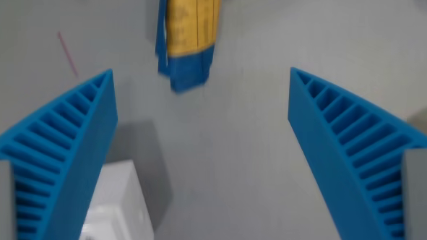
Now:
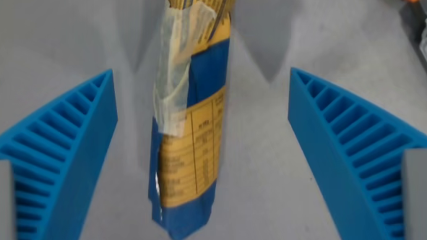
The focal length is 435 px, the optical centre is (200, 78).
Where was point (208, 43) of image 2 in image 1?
out of view
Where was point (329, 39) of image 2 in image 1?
out of view
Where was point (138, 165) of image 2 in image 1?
[145, 36]
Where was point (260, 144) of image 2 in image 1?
[254, 19]
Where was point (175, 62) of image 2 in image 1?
out of view
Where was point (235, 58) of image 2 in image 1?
out of view
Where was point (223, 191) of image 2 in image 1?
[220, 65]
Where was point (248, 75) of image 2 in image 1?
out of view
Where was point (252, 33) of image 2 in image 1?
out of view
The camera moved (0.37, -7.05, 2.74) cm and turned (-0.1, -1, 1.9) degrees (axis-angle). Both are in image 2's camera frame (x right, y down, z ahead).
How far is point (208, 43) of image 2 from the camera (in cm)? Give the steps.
Match in image 1: out of view, so can't triangulate
Depth ≈ 18.6 cm
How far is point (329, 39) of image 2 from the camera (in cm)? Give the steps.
Match in image 1: out of view, so can't triangulate
Depth ≈ 20.8 cm
